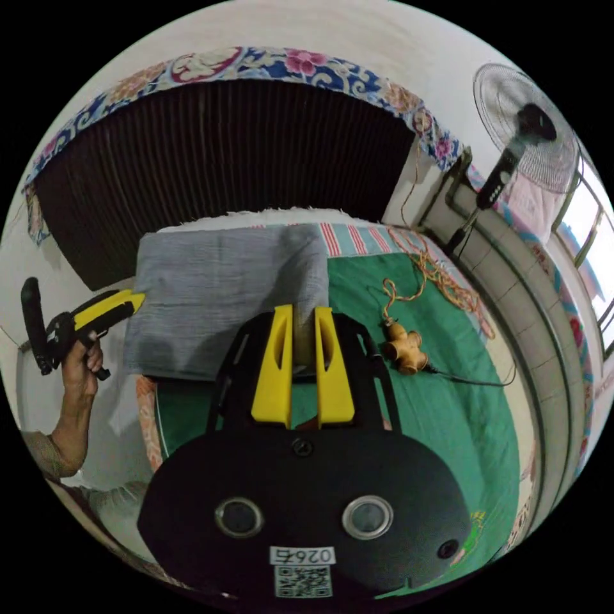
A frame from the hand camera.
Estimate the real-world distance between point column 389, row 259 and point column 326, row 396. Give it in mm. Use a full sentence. The distance from point column 389, row 259 to point column 326, row 396 is 563 mm.
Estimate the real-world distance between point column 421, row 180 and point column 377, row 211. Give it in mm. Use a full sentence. The distance from point column 421, row 180 to point column 377, row 211 is 457 mm.
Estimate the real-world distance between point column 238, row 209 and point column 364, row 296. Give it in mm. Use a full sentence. The distance from point column 238, row 209 to point column 364, row 296 is 474 mm.
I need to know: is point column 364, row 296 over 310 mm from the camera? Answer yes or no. Yes.
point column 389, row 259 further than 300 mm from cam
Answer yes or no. Yes.
